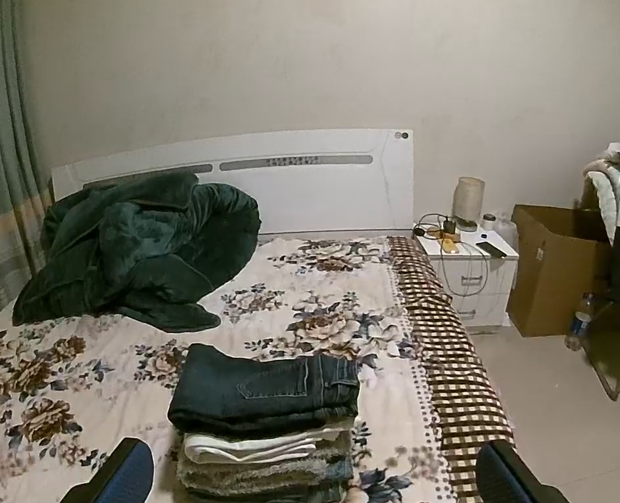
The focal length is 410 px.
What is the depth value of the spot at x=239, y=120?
Estimated at 183 cm.
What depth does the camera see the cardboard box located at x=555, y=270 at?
Its depth is about 176 cm.
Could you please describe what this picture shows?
It shows a bedroom with a floral-covered bed holding a stack of folded clothes and a rumpled dark green blanket, beside a white nightstand and a cardboard box.
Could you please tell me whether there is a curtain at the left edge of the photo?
Yes, there is a curtain at the left edge.
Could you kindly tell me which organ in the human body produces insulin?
The pancreas
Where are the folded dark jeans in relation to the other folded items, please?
On top of the stack
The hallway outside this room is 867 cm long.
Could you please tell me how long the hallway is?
The hallway is 867 cm long.
